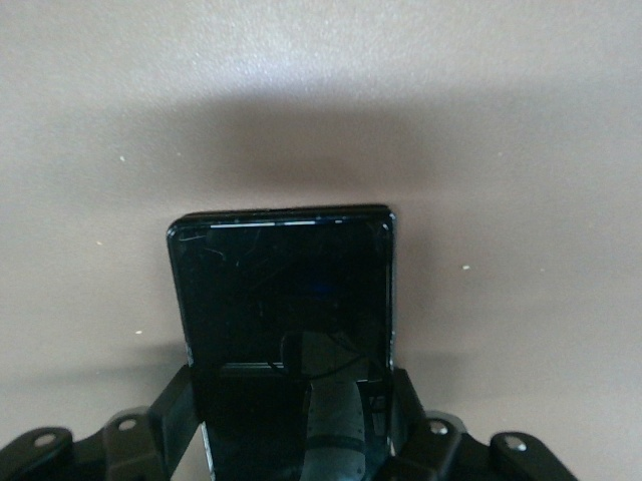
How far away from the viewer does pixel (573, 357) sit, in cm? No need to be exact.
15 centimetres
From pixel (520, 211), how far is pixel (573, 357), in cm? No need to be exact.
7 centimetres
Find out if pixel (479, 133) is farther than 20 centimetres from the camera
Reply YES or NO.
NO
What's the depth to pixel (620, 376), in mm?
154 millimetres
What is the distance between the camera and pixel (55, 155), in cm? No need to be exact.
12 centimetres
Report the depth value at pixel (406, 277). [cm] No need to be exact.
14 centimetres
